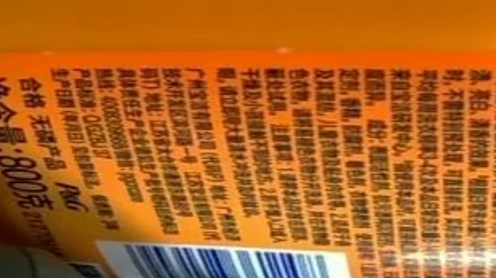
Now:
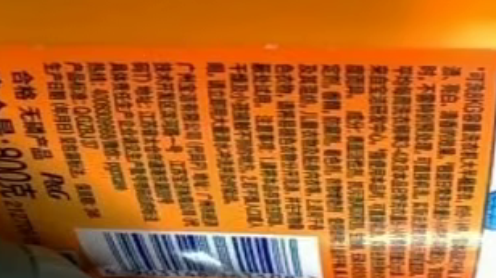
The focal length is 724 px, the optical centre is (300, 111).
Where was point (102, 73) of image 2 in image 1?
moved
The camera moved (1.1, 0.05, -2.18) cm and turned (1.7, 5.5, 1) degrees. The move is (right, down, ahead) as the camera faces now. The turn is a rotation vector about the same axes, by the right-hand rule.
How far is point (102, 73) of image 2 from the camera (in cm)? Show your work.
Match in image 1: it moved, so can't triangulate
Depth ~ 9.7 cm
